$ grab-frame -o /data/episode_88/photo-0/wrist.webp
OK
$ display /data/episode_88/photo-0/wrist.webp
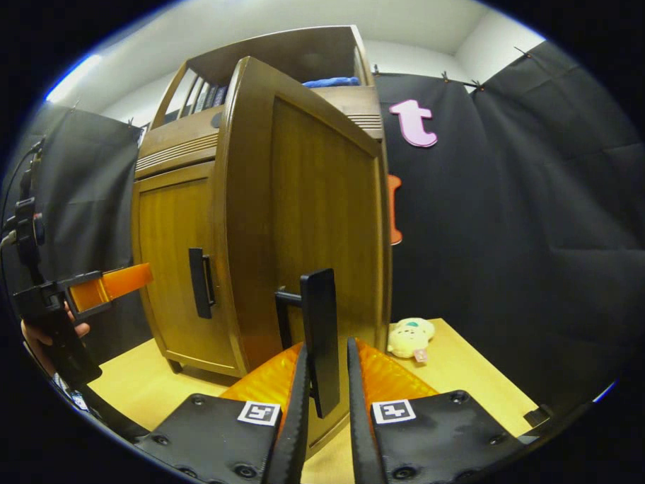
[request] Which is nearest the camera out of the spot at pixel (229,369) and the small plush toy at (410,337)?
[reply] spot at pixel (229,369)
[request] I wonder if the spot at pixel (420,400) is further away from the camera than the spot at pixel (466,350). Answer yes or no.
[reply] No
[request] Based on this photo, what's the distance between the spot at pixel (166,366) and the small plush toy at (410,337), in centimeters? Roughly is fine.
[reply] 78
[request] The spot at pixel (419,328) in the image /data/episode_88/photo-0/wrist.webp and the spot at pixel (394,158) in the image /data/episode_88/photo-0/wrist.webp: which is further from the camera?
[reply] spot at pixel (394,158) in the image /data/episode_88/photo-0/wrist.webp
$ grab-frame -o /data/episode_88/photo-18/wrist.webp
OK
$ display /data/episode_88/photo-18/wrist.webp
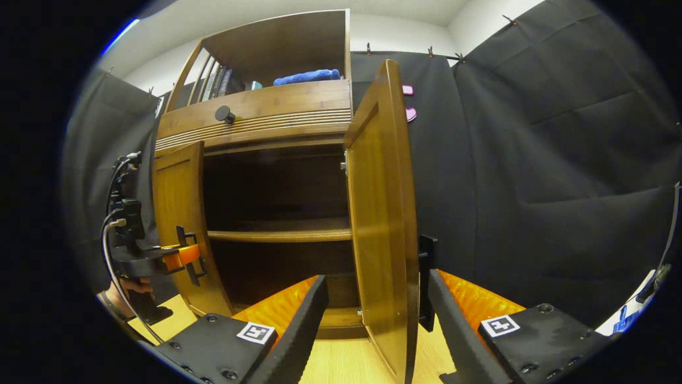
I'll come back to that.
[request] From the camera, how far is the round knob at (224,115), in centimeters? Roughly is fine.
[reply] 40
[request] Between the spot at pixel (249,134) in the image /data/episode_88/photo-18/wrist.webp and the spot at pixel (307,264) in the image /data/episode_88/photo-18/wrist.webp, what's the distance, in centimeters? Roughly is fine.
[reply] 61
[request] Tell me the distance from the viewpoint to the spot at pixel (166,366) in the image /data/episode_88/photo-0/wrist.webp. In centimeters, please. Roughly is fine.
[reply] 48
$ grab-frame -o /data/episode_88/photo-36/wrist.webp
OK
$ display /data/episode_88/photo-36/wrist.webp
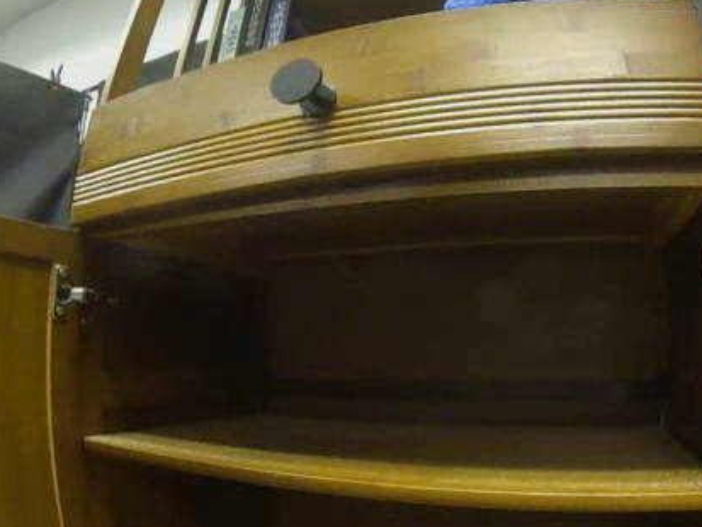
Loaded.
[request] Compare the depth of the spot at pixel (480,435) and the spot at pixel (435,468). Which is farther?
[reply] spot at pixel (480,435)
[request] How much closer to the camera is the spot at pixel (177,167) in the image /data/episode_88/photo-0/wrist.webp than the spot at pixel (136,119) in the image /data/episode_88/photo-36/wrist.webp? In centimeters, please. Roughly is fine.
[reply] 10
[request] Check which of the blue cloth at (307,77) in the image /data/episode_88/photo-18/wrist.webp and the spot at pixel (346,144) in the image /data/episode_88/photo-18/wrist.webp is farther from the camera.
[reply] blue cloth at (307,77) in the image /data/episode_88/photo-18/wrist.webp
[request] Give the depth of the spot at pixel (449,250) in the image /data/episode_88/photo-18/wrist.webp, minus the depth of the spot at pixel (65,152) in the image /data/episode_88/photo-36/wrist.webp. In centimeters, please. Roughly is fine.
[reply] -47
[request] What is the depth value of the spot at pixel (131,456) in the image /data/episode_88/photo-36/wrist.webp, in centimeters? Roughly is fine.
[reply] 44
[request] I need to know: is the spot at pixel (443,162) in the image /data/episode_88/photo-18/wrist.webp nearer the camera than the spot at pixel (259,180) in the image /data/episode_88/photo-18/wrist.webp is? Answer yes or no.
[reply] No
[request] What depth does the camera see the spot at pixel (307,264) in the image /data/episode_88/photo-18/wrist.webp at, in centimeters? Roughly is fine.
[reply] 80
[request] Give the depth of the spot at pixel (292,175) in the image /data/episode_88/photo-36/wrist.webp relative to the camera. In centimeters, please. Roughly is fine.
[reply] 39
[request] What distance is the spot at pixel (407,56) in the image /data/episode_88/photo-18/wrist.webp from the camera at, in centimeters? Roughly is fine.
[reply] 98
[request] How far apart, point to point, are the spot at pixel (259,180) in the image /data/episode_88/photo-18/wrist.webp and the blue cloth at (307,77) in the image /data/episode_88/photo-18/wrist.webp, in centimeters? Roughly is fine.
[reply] 52
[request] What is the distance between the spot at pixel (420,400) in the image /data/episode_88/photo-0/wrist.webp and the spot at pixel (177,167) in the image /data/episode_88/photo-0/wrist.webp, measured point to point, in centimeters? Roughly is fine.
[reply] 54
